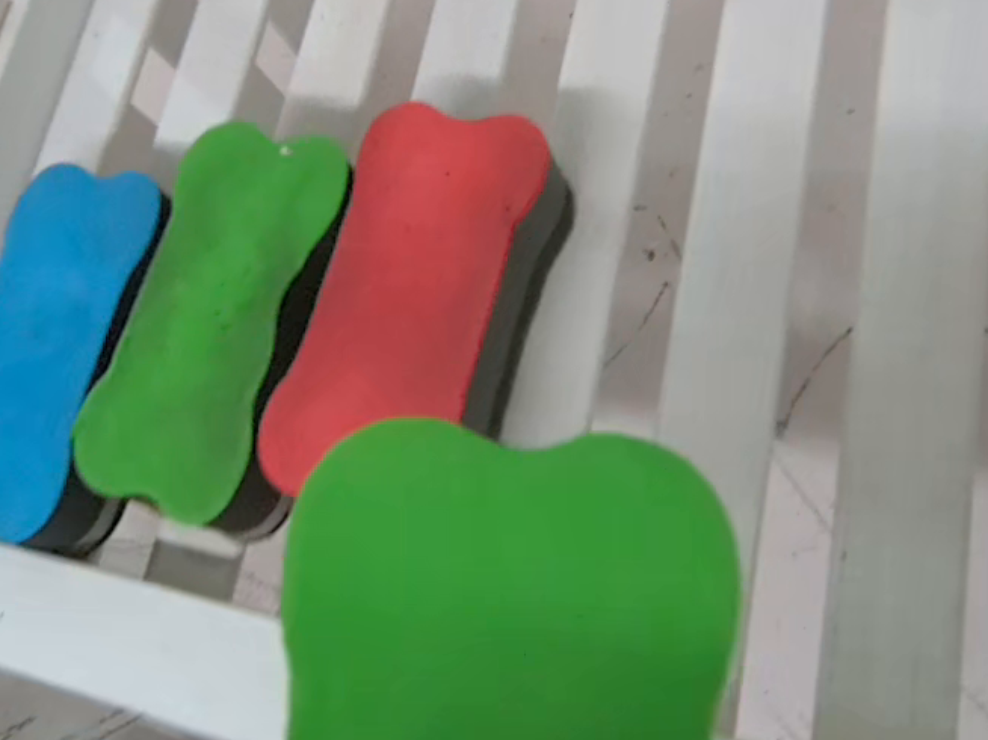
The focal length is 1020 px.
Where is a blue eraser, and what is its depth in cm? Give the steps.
Position in the image: (0, 482)
Edges: (8, 541), (68, 165)
Size in pixels = √((68 − 8)² + (541 − 165)²) = 381 px
Actual size ≈ 7.2 cm
Depth = focal length × actual size / size in pixels = 1020 × 7.2 / 381 = 19.3 cm
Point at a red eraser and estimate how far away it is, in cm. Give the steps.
Position in the image: (453, 231)
Edges: (325, 276), (514, 346)
Size in pixels = √((514 − 325)² + (346 − 276)²) = 202 px
Actual size ≈ 3.5 cm
Depth = focal length × actual size / size in pixels = 1020 × 3.5 / 202 = 17.7 cm
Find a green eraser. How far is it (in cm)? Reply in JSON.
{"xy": [514, 589], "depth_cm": 8.3}
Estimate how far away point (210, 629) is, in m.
0.177
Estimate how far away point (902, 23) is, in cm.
18.4
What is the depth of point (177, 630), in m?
0.179
